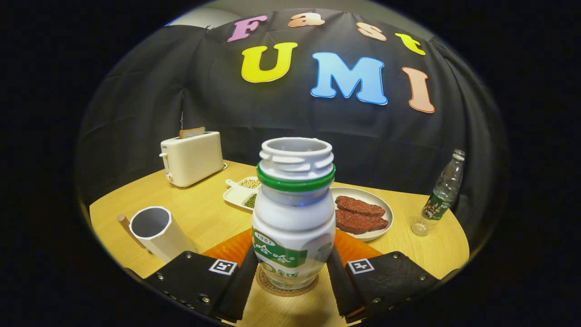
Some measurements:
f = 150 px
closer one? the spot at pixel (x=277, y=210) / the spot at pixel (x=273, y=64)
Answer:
spot at pixel (x=277, y=210)
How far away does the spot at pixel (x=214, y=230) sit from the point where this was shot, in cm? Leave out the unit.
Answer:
24.0
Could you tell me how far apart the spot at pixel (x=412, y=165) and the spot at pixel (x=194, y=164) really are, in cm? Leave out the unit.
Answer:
90.6
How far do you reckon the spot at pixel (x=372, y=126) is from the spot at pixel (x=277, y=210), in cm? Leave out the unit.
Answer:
64.2
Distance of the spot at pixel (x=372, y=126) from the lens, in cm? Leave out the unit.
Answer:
56.1
